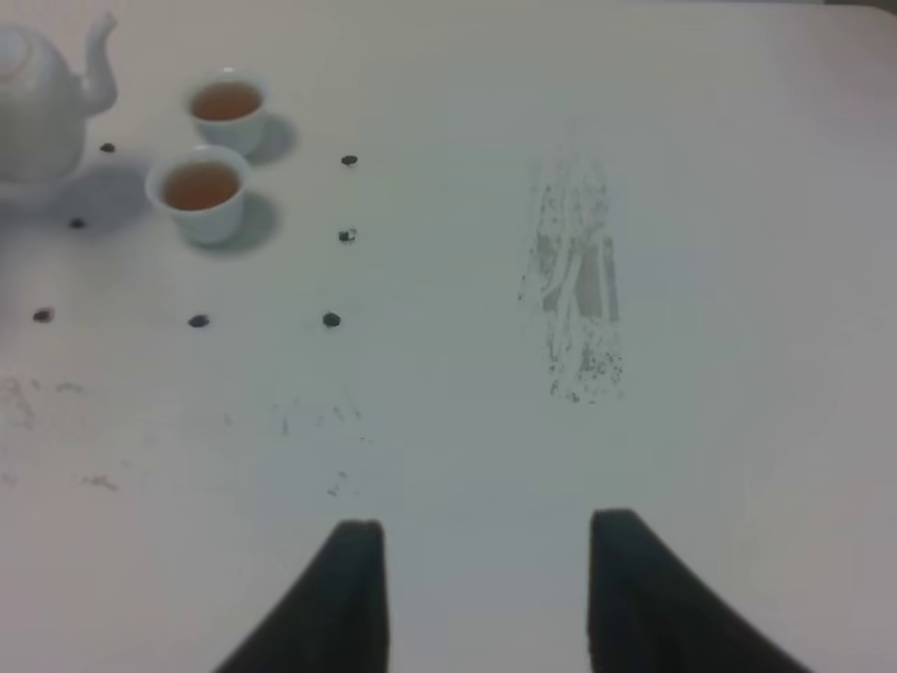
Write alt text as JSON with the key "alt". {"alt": "Gripper's view of a worn white table with a white pot and two small filled cups"}
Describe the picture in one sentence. Two dark gripper fingers reach over a pale, scuffed tabletop with small dark spots, while two small white cups of reddish-brown liquid and part of a white pot sit at the upper left.
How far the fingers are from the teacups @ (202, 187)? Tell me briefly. That's about 0.432 m.
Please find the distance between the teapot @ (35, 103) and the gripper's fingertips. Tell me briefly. About 0.425 m from the teapot @ (35, 103).
